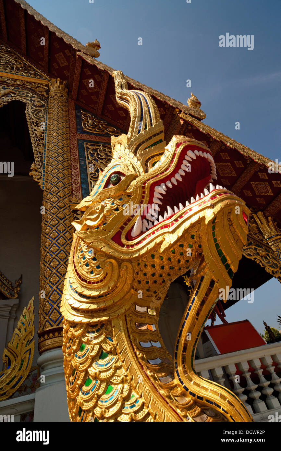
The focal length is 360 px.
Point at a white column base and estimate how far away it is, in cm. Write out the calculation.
Pixel: (51, 388)
Endpoints: (51, 420), (52, 349)
Size in the image = sqrt((52 - 51)^2 + (420 - 349)^2) = 71 px
Actual size ≈ 84.9 cm
Distance = focal length * actual size / size in the image = 360 * 84.9 / 71 = 430.5 cm
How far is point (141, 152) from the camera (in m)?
3.707
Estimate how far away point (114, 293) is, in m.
3.029
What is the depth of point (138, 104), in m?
4.188
